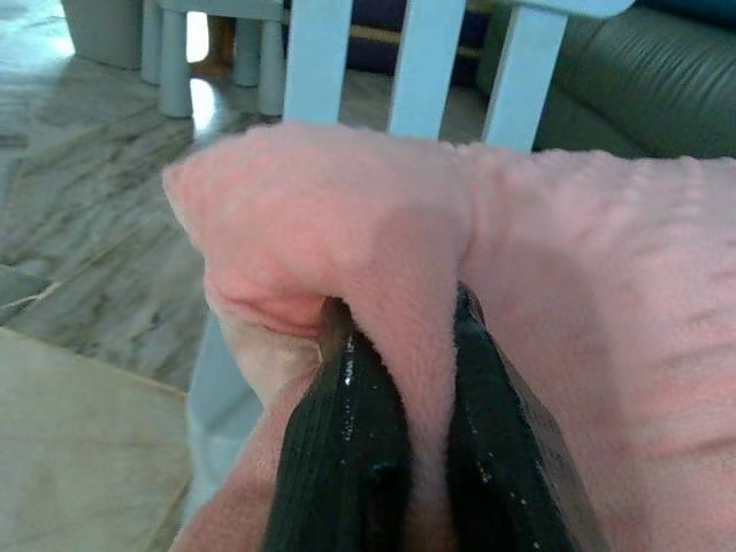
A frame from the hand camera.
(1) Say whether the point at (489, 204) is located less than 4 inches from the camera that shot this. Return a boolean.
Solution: false
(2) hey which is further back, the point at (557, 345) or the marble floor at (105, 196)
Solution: the marble floor at (105, 196)
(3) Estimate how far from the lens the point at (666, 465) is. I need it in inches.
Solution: approx. 3.3 inches
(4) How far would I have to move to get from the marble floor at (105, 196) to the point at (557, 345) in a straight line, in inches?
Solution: approx. 36.9 inches
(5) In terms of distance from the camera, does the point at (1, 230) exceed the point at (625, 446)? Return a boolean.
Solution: true
